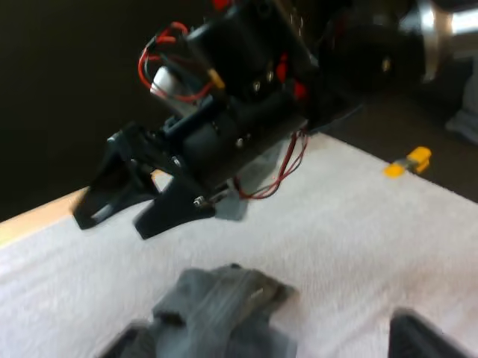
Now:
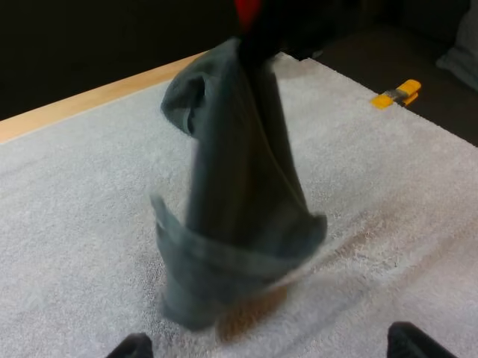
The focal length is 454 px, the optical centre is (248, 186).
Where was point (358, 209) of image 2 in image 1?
[380, 282]
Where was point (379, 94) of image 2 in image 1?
[391, 163]
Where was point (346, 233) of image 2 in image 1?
[370, 307]
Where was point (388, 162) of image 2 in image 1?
[406, 231]
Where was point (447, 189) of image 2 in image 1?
[467, 256]
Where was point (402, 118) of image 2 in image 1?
[415, 186]
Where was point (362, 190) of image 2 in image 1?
[382, 261]
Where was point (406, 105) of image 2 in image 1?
[418, 172]
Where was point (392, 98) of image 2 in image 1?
[403, 167]
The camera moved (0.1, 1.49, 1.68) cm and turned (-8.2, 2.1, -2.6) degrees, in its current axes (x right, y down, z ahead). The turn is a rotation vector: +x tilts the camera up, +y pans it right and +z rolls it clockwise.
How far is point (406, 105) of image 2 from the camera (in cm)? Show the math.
In image 1: (418, 172)
Lens distortion: small
Without the rotation = (418, 172) rotated by (8.2, -2.1, 2.6) degrees = (403, 114)
Parallax in y = 114 − 105 = 9 px, too small to triangulate
Estimated depth ≈ 80.7 cm
